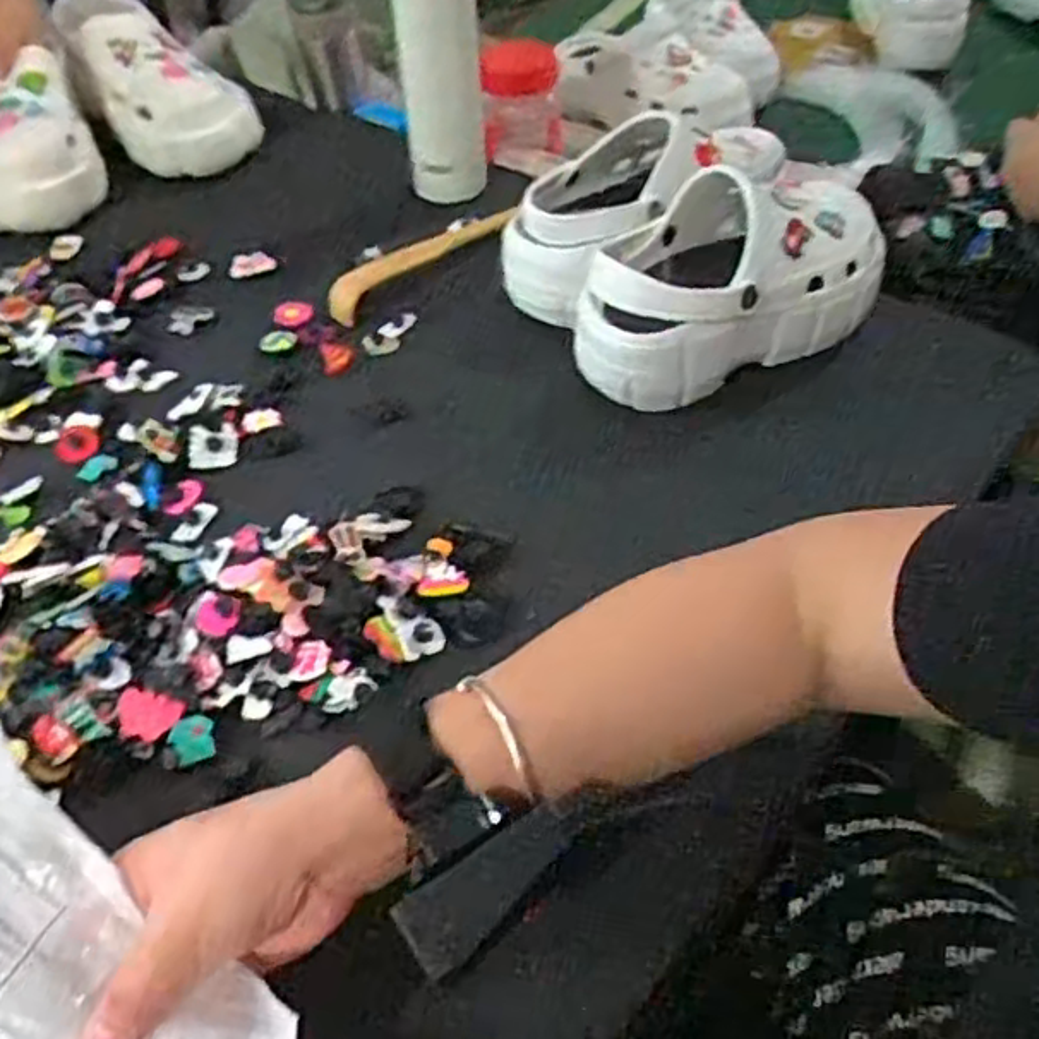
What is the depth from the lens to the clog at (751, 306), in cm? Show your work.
Edges: (573, 352), (880, 227)
Actual size across the line of sight ≈ 23.1 cm
Size in pixels = √((880 − 573)² + (352 − 227)²) = 331 px
Focal length ≈ 960 px
Depth = focal length × actual size / size in pixels = 960 × 23.1 / 331 = 67.0 cm
